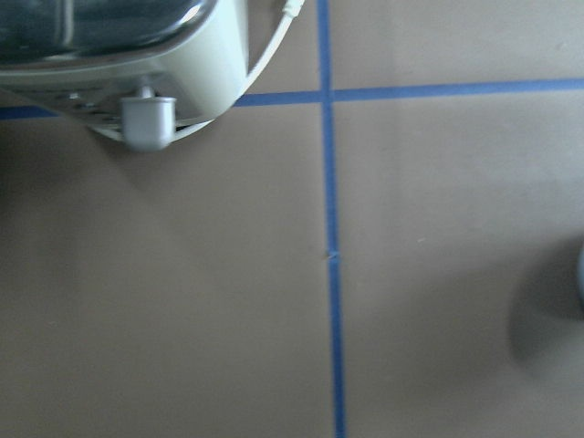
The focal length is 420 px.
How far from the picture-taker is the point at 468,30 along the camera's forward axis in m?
0.364

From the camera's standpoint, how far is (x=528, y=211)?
14.71 inches

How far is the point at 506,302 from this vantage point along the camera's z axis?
376 millimetres

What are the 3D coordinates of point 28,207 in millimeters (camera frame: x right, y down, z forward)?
(-218, -12, 350)

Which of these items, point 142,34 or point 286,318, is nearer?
point 142,34

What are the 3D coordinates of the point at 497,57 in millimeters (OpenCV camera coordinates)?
(178, -142, 366)

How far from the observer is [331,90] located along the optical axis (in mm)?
360

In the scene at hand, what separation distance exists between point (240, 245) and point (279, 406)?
144 mm

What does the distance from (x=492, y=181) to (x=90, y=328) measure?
36.7cm

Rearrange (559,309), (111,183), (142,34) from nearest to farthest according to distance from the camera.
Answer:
(142,34), (111,183), (559,309)

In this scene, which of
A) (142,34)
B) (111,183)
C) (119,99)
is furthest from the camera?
(111,183)

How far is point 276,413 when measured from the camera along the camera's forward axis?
1.210 feet

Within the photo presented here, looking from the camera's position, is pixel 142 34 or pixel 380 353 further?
pixel 380 353

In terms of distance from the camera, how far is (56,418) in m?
0.358

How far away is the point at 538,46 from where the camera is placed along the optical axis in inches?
14.48

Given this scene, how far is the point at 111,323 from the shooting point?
35.8cm

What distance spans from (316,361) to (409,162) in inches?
7.49

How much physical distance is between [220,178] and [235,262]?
7.2 cm

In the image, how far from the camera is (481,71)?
366mm

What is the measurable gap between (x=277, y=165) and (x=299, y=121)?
41 mm

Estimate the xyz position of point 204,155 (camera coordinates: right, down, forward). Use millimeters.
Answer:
(-74, -55, 357)

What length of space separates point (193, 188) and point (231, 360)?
151mm

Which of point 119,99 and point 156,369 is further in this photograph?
point 156,369
